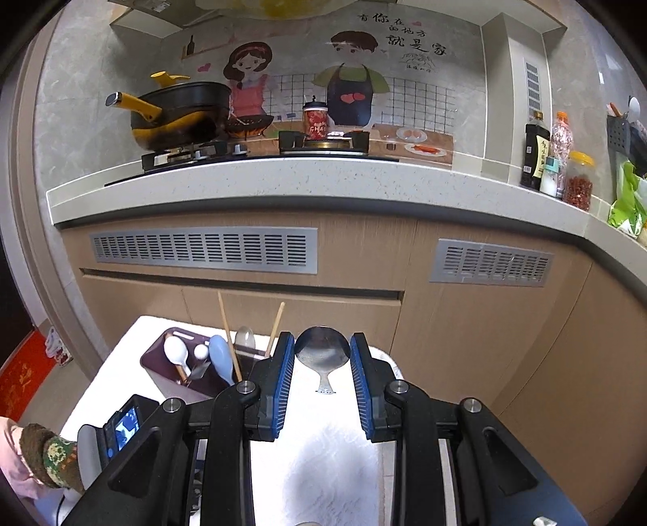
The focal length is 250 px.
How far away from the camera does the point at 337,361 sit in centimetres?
13.2

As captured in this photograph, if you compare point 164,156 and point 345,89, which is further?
point 345,89

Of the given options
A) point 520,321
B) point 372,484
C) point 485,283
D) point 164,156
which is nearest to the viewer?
point 372,484

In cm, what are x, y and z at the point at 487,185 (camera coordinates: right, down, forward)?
(24.3, -13.0, 28.9)

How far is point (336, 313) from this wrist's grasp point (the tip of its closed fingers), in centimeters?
32.7

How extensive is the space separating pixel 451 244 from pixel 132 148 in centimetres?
112.4

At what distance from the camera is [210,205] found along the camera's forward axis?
1.227 feet

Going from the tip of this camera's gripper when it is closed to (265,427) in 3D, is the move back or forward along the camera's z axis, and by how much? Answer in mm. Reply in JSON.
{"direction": "back", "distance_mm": 72}

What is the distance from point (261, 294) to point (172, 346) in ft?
0.633

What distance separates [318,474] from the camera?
0.825ft

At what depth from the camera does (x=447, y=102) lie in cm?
66.9

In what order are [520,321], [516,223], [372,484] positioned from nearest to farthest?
[372,484] < [516,223] < [520,321]

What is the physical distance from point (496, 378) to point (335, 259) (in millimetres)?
570

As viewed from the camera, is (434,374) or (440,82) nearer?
(434,374)

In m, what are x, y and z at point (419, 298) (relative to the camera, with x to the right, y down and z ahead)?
(0.173, 0.043, 0.421)

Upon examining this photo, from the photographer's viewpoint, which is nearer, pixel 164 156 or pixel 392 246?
pixel 392 246

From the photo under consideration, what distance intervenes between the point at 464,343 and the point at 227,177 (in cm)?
55.2

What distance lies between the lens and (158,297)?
49.0cm

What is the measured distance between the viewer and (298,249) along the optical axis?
1.309ft

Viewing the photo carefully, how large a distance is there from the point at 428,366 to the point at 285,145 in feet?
1.968

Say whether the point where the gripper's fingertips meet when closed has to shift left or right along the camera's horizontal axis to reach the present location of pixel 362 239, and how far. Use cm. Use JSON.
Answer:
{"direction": "right", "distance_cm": 6.2}

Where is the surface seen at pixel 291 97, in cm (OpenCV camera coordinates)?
(-10.9, -64.0, 73.1)

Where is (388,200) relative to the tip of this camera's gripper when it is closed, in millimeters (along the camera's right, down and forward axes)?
(90, -139, 193)

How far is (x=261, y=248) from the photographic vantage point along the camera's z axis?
0.404 meters

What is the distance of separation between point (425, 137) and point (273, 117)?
0.560 metres

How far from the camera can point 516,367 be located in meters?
0.497

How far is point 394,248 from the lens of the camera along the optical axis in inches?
15.03
